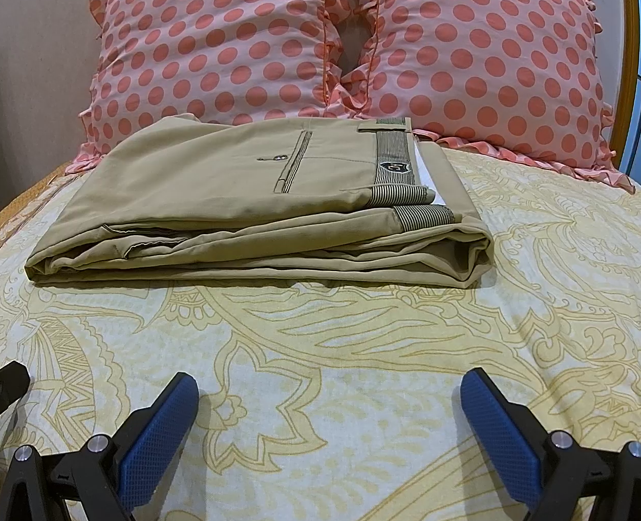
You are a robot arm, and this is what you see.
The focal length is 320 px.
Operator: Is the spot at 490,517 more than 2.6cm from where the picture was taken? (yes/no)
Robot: yes
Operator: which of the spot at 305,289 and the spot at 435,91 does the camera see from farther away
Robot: the spot at 435,91
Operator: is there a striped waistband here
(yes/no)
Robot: yes
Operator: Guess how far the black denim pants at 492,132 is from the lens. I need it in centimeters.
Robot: not in the image
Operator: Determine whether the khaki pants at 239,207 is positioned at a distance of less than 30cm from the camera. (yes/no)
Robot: yes
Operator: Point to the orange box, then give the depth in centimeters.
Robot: not in frame
